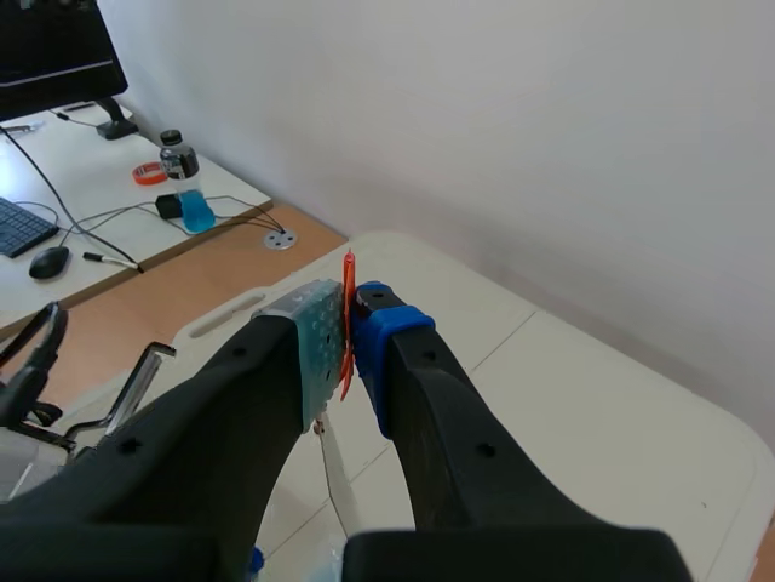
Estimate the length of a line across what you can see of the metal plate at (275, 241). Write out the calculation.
Physical span ≈ 7.5 cm
Edge pixels: (264, 243), (297, 237)
Apparent span = sqrt((297 - 264)^2 + (243 - 237)^2) = 34 px
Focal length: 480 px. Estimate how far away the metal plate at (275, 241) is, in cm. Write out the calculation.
Distance from the camera = focal length * physical span / apparent span = 480 * 7.5 / 34 = 105.9 cm
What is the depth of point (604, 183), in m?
0.595
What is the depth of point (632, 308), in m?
0.659
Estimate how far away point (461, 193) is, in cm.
77.0
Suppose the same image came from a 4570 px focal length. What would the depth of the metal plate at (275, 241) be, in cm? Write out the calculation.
Distance from the camera = focal length * physical span / apparent span = 4570 * 7.5 / 34 = 1008.1 cm
